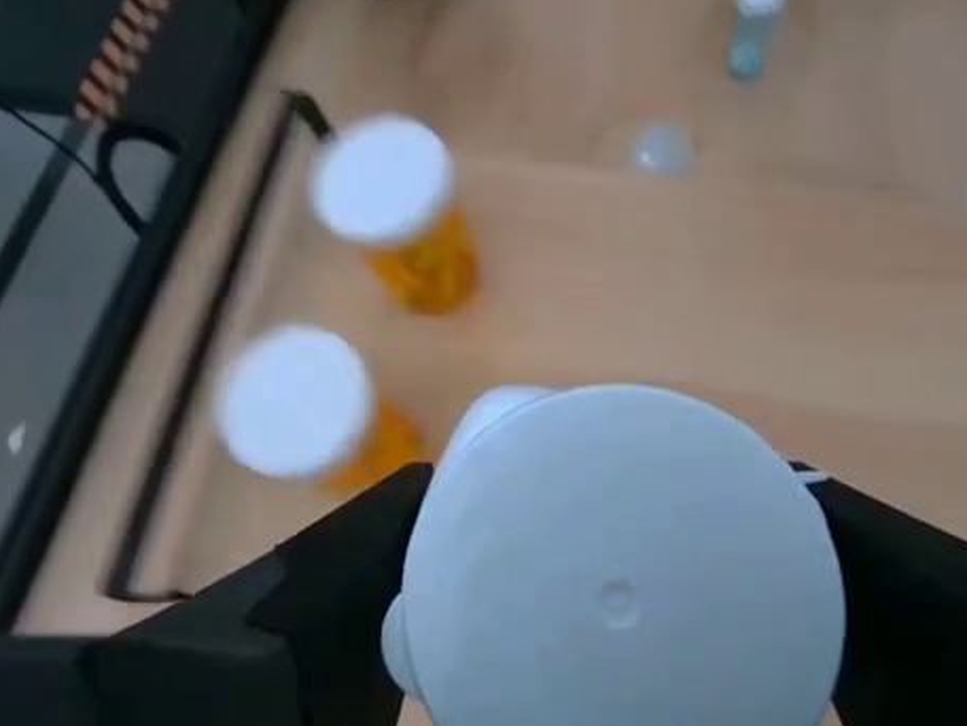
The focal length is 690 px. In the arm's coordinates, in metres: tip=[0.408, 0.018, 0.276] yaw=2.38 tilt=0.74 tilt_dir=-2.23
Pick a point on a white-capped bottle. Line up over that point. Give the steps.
White-capped bottle: pixel (624, 576)
Going straight down, the gripper lands at: (603, 500)
Offset right in the picture ≈ 0.002 m
Offset up in the picture ≈ -0.016 m
Picture right, in the arm's axes = (cos(yaw), sin(yaw)) = (cos(2.38), sin(2.38)) = (-0.724, 0.690)
Picture up, in the arm's axes = (-sin(yaw), cos(yaw)) = (-0.690, -0.724)
Move = offset right × picture right + offset up × picture up = 0.002 × (-0.724, 0.690) + (-0.016) × (-0.690, -0.724) = (0.010, 0.013) m
Goal = tip + move = (0.408, 0.018) + (0.010, 0.013) = (0.418, 0.031) m
Length of the move = √(0.010² + 0.013²) = 0.016 m
Lined up before the move (within 0.02 m)? 0.016 < 0.02, so yes
